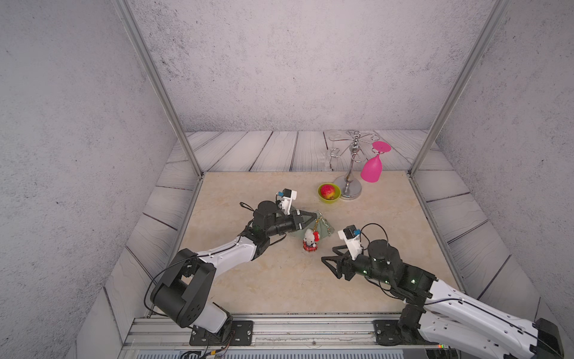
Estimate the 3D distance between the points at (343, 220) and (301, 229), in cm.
36.7
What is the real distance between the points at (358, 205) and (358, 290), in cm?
40.1
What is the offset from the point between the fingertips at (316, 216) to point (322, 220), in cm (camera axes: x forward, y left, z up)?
1.6, -2.1, -1.8
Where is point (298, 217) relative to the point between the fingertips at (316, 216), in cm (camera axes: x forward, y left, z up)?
-4.3, 6.5, 0.0
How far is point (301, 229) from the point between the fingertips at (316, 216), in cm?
8.4
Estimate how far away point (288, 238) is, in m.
0.97
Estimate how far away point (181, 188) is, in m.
1.09
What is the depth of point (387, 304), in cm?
81.4
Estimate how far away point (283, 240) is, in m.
0.76
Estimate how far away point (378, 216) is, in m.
1.05
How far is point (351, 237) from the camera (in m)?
0.63
